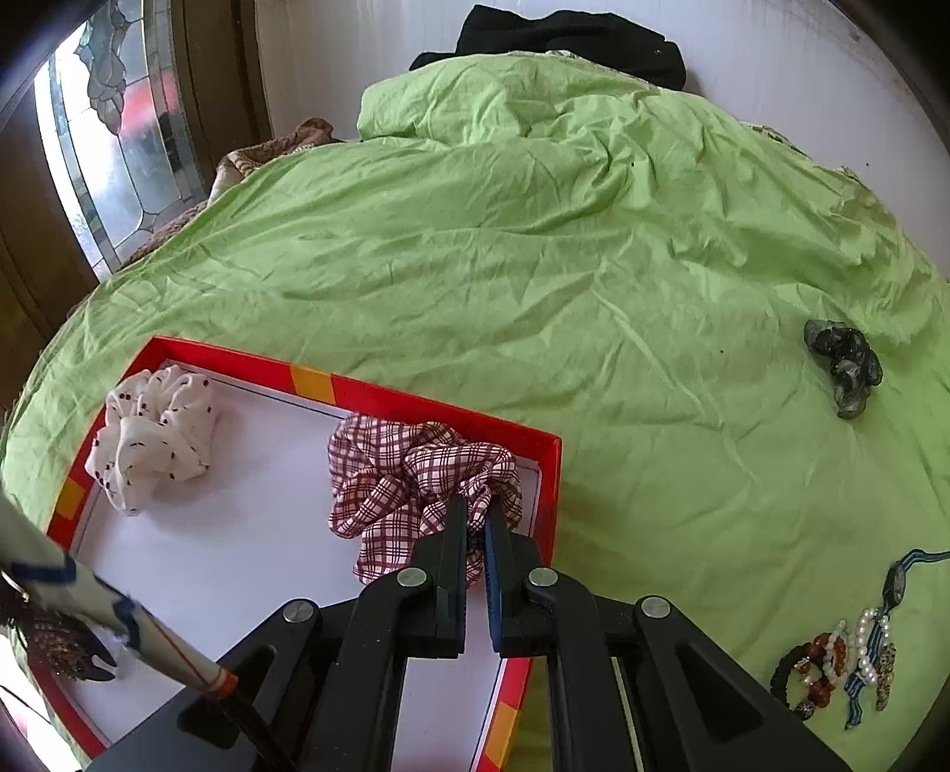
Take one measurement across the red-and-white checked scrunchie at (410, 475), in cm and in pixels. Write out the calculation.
Actual span ≈ 7.1 cm
Opposite edges: (333, 499), (521, 499)
Span in pixels = 521 - 333 = 188 px
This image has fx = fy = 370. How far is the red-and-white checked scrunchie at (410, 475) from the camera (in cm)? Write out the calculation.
Distance from the camera = focal length * actual span / span in pixels = 370 * 7.1 / 188 = 14.0 cm
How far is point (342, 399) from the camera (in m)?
0.173
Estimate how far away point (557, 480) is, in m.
0.144
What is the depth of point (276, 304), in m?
0.224
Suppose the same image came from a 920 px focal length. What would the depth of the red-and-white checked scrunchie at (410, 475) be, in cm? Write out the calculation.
Distance from the camera = focal length * actual span / span in pixels = 920 * 7.1 / 188 = 34.7 cm
